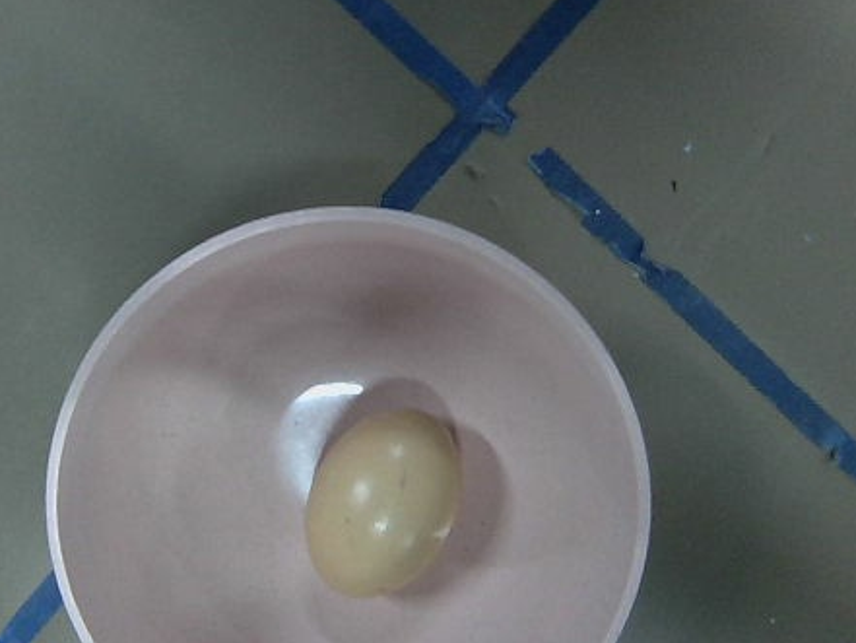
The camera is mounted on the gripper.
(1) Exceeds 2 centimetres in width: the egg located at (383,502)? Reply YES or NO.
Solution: YES
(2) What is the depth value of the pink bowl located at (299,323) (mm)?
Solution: 266 millimetres
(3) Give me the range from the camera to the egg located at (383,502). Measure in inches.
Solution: 9.8 inches
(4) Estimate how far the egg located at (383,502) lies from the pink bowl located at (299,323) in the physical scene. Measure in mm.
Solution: 59 millimetres
